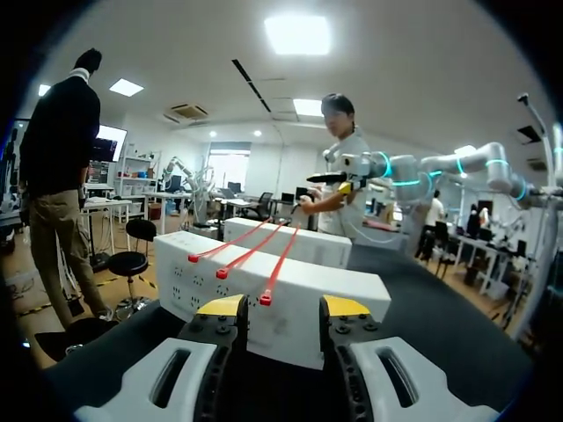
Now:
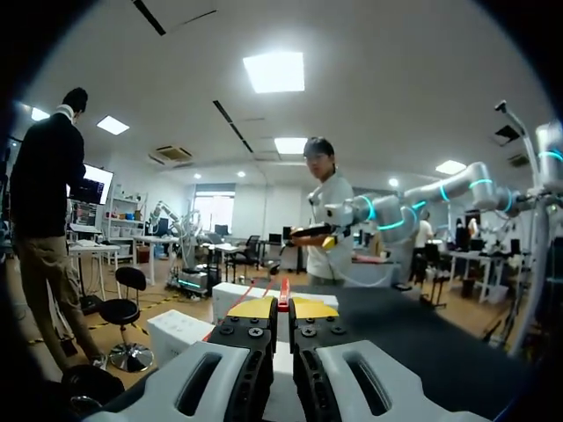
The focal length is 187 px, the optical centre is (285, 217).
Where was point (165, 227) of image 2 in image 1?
[178, 184]
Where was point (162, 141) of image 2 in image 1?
[177, 100]
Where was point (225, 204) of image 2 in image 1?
[240, 162]
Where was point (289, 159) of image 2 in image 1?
[308, 121]
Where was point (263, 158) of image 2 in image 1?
[281, 118]
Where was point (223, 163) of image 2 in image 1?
[240, 122]
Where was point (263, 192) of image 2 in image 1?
[278, 152]
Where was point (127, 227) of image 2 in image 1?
[139, 185]
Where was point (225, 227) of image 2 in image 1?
[238, 184]
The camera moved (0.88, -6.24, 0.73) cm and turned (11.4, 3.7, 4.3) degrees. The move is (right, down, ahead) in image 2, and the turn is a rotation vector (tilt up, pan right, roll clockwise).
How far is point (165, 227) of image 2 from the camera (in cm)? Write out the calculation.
Match in image 1: (178, 184)
Lens distortion: too large to triangulate
Depth ≈ 398.1 cm
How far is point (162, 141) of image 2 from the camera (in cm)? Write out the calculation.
Match in image 1: (177, 100)
Lens distortion: too large to triangulate
Depth ≈ 289.4 cm
